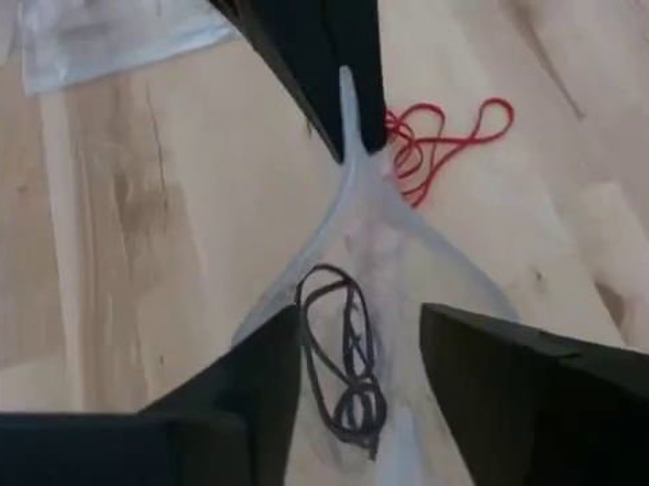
(1) Tell me the distance from the viewpoint to the spot at (89, 326). Measure in cm. Reply in plain English.
Solution: The depth of the spot at (89, 326) is 26 cm.
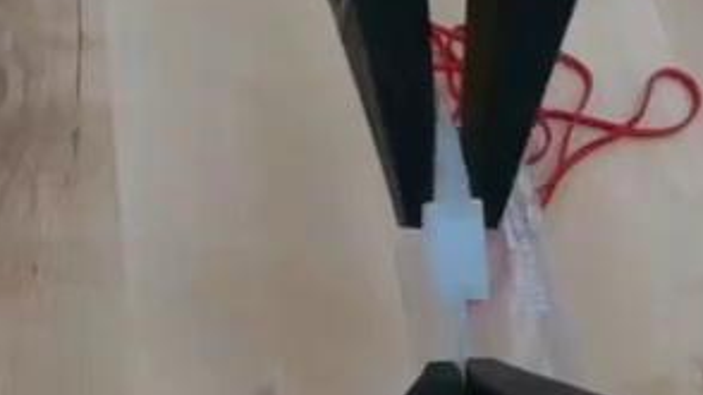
(2) Tell me the distance from the viewpoint to the spot at (364, 149). Measure in cm. Reply in plain English.
Solution: The depth of the spot at (364, 149) is 28 cm.
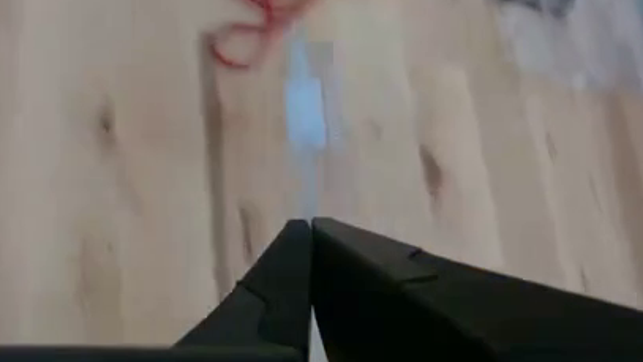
(3) Tell me the distance from the viewpoint to the spot at (147, 225). Measure in cm. Reply in plain English.
Solution: The depth of the spot at (147, 225) is 25 cm.
